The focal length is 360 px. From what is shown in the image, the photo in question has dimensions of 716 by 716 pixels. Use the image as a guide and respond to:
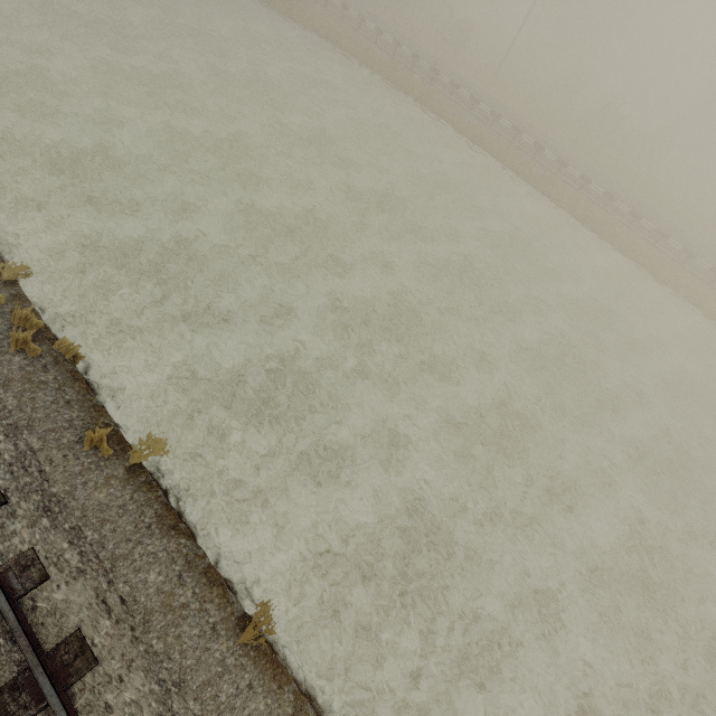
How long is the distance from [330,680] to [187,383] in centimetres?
699

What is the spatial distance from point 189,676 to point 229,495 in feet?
10.3

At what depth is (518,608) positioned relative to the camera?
336 inches

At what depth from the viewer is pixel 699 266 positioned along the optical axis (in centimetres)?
2377

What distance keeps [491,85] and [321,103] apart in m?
22.0

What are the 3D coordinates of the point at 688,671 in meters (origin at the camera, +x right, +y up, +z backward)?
(8.19, -7.77, -8.87)

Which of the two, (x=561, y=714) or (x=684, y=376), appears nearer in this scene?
(x=561, y=714)

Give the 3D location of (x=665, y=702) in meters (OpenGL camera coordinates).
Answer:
(7.12, -7.98, -8.30)

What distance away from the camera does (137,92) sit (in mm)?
15547

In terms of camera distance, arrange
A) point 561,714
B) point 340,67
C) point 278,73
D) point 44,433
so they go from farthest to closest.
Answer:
1. point 340,67
2. point 278,73
3. point 561,714
4. point 44,433

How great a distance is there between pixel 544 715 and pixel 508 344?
34.5ft

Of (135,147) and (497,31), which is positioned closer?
(135,147)

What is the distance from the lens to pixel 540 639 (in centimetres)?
829

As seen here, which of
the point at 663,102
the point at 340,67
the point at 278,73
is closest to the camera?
the point at 278,73

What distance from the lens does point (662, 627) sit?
934 centimetres

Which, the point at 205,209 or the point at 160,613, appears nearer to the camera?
the point at 160,613

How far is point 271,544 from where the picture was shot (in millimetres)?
7668

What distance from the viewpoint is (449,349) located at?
12.8m

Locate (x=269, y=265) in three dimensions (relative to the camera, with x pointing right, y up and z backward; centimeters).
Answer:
(-306, 317, -1230)

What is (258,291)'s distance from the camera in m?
11.5

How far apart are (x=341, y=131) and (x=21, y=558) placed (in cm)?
2147
